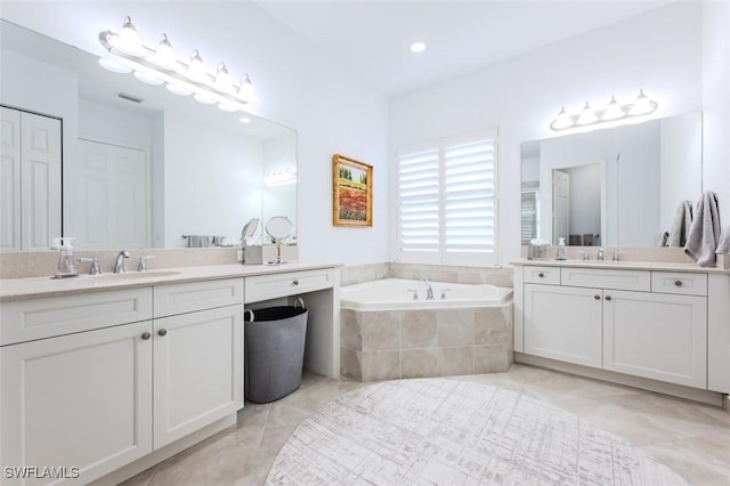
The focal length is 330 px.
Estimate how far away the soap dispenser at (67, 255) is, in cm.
149.9
